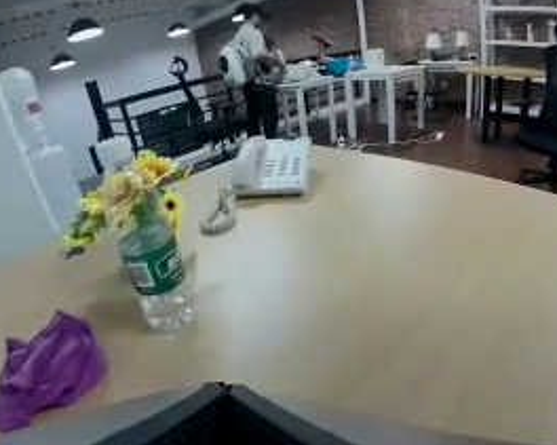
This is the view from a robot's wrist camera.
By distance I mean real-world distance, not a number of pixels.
Pixel <256, 68> and pixel <26, 133>: distance?
2.12 m
How much deeper does pixel <26, 133> sit in the image than pixel <473, 182>?
0.66 m
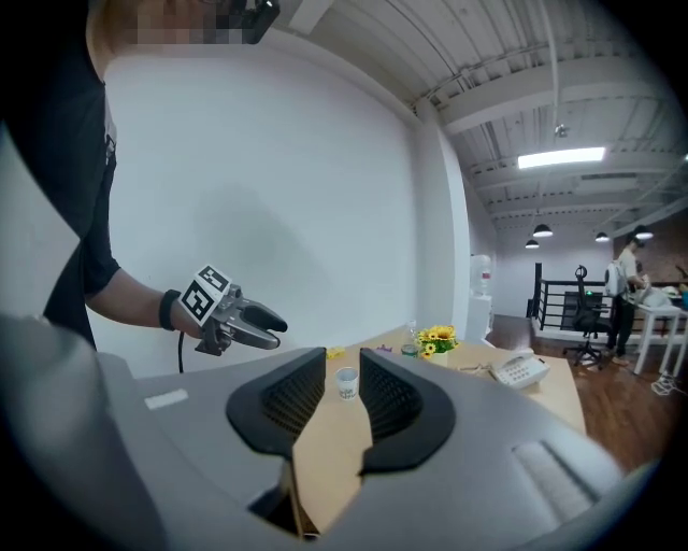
Pixel <416, 180> and pixel <389, 240>: distance?
0.72 m
How much deeper does pixel <483, 266> sit in the image than pixel <416, 180>?
0.23 m
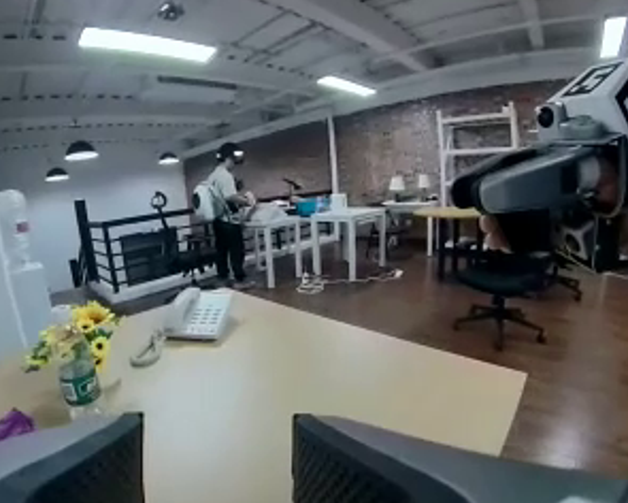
Pixel <267, 67> and pixel <230, 265>: distance?
3.04 m
